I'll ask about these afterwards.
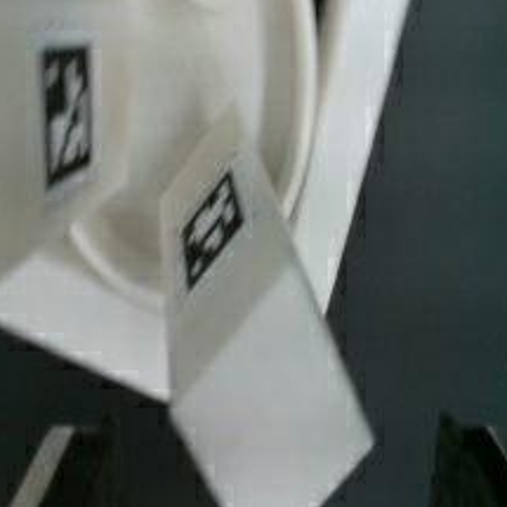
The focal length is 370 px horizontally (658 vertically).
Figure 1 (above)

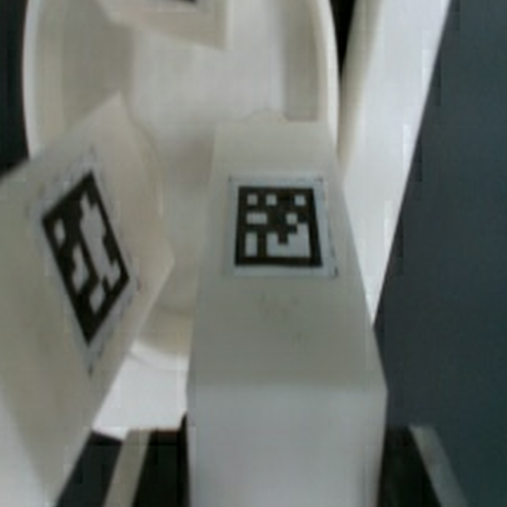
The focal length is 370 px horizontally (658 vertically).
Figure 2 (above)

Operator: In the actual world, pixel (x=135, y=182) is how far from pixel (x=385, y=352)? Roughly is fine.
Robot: Roughly 5 inches
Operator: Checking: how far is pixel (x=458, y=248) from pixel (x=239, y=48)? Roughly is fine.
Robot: Roughly 4 inches
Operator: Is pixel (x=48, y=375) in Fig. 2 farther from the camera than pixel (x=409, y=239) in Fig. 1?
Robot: No
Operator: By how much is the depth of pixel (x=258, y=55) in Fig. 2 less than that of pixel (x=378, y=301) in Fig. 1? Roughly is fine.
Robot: 2 inches
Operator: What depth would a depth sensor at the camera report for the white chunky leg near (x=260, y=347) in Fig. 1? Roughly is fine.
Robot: Roughly 3 inches
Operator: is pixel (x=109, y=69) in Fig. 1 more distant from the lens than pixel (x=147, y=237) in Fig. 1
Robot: No
